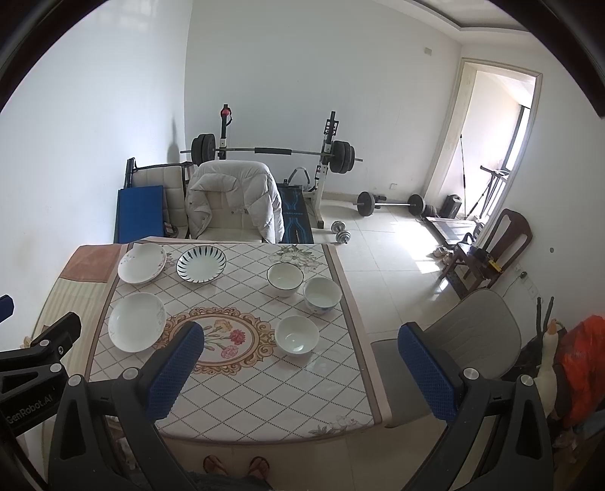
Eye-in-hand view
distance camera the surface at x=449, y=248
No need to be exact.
2.2 m

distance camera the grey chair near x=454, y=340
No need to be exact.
0.8 m

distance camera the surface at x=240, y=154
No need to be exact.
2.1 m

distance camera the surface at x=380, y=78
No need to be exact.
1.8 m

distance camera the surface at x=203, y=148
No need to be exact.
1.7 m

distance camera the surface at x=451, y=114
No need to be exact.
2.0 m

